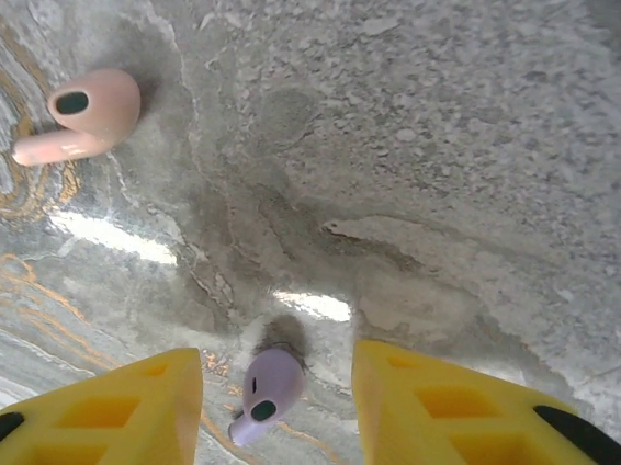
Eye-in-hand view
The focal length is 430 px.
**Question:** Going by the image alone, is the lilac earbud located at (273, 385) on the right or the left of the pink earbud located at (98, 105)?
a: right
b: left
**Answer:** a

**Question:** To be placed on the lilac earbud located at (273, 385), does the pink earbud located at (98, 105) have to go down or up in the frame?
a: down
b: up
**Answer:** a

